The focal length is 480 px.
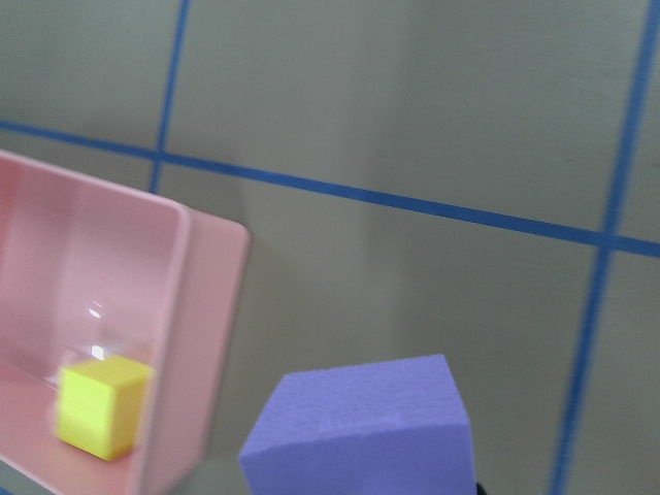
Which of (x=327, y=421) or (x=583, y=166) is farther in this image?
(x=583, y=166)

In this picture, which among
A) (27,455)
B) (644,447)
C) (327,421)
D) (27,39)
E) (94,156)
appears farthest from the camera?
(27,39)

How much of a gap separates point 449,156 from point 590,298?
14.1cm

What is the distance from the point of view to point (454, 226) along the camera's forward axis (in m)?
0.358

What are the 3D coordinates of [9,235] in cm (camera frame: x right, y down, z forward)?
(-34.7, -1.1, 51.3)

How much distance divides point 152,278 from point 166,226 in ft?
0.169

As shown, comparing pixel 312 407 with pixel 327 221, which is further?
pixel 327 221

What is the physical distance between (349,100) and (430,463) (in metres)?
0.327

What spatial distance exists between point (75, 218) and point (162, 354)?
0.232m

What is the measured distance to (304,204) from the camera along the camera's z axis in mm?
401

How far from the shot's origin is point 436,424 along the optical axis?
11.4 cm

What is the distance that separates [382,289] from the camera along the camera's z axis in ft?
1.229

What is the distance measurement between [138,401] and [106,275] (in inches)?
5.09

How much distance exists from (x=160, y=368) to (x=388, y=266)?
0.183 meters

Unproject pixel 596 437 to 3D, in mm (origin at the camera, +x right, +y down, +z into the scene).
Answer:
(180, 130, 320)

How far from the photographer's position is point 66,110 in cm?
49.9

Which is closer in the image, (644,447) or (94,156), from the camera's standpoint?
(644,447)

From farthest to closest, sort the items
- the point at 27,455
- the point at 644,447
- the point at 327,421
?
the point at 27,455 > the point at 644,447 > the point at 327,421

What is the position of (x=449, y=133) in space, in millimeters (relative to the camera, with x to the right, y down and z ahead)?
(91, -86, 363)

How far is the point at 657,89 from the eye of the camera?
317 millimetres

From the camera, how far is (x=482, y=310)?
0.348 metres

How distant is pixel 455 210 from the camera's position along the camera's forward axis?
358 mm

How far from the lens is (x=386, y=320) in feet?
1.221
